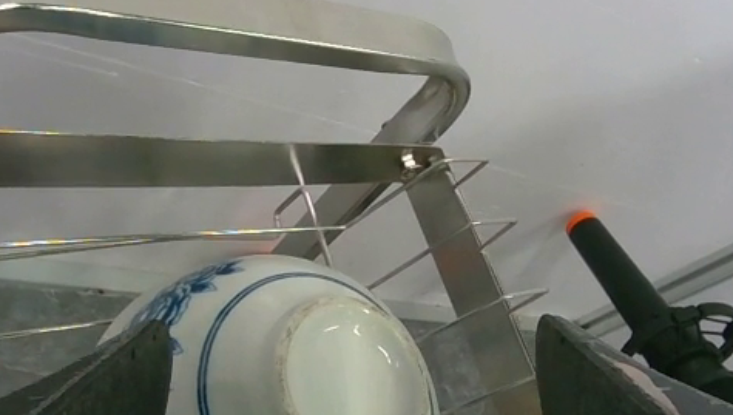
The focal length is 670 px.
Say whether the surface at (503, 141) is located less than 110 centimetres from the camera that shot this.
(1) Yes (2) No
1
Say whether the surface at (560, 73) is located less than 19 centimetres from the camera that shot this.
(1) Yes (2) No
2
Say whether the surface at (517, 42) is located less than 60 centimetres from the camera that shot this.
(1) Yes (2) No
1
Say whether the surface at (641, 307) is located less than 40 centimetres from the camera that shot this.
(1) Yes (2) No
2
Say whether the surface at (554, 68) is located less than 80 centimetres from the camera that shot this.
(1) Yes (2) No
1
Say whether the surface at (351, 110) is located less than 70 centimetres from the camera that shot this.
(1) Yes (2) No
1
